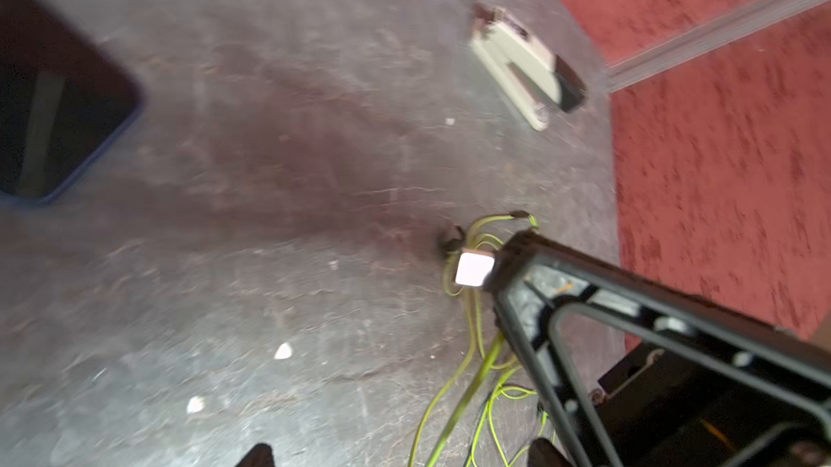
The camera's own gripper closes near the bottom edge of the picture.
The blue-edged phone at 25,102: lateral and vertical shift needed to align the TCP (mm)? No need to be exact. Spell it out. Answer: one hundred forty-eight millimetres to the left / eighty millimetres up
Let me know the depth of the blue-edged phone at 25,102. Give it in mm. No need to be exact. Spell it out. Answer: one hundred thirty-four millimetres
